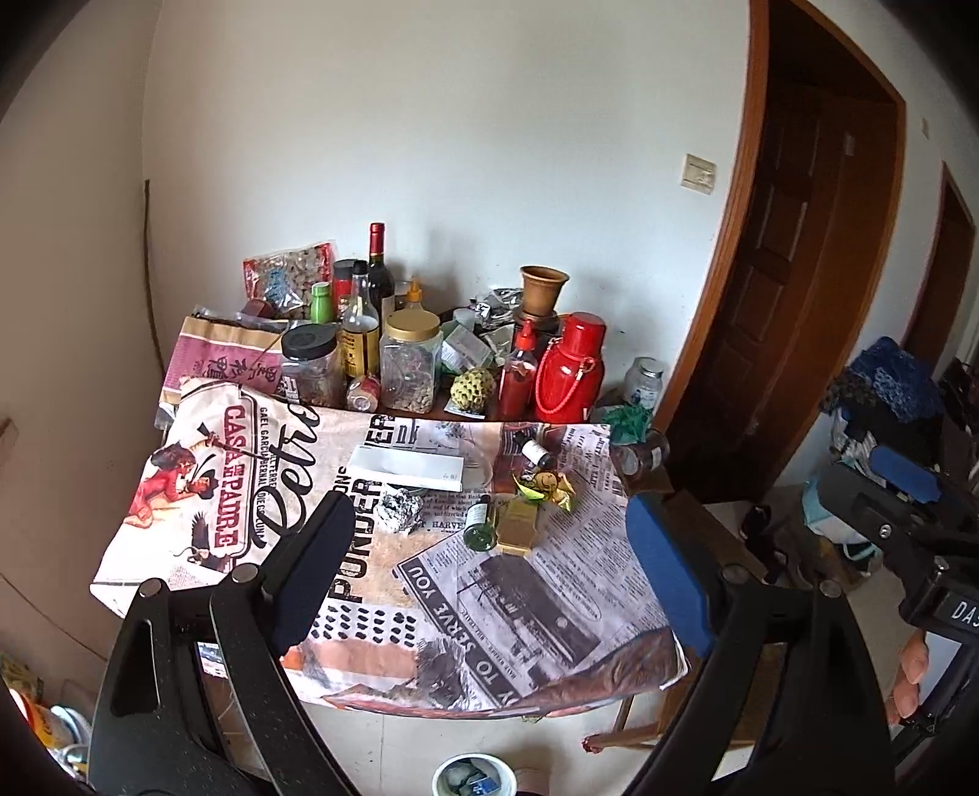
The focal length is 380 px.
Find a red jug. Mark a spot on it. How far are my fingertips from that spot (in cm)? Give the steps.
Where the fingertips would meet: at (489, 492), depth ≈ 13.1 cm
Red jug: at (573, 371), depth ≈ 56.0 cm
Ahead = object depth − fingertip depth = 56.0 − 13.1 = 42.9 cm
Right of the fingertips ≈ 12.5 cm
Down from the fingertips ≈ -6.9 cm
Distance = √(ahead² + right² + down²) = √(42.9² + 12.5² + (-6.9)²) = 45.2 cm
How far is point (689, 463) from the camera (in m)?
1.756
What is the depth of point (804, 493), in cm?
102.4
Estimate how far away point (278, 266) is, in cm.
74.8
